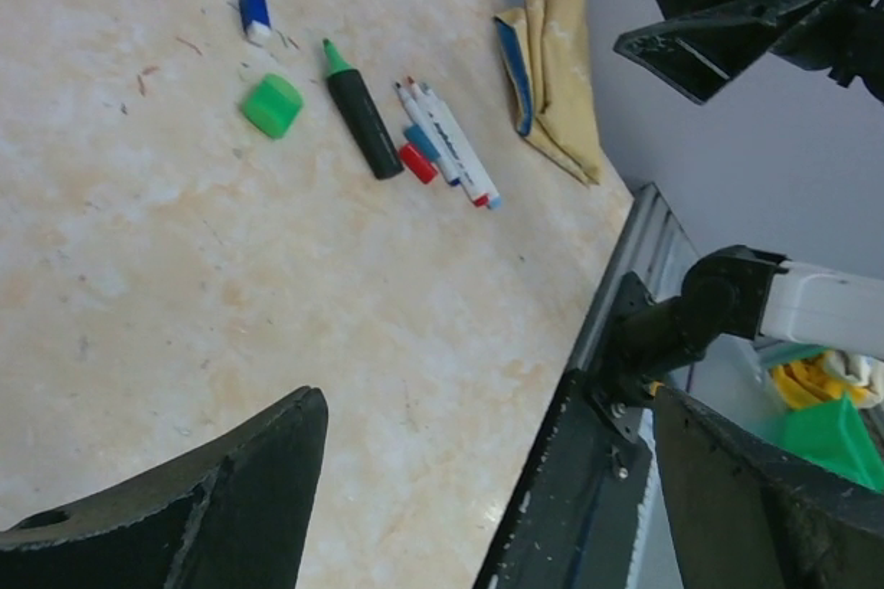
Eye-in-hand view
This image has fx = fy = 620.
[request] Give me the range from the camera to the bright green cap @ [272, 105]. (Unit: m) Digits only.
[reply] 0.351
[request] Give me the depth of the pen @ [416, 114]. (Unit: m) Digits only.
[reply] 0.467
[request] Which way is the pen @ [416, 114], left or right of the gripper jaws?
[reply] left
[request] If I wanted my jaws lined up with the bright green cap @ [272, 105], how far would I slide sideways in m?
[reply] left by 0.123
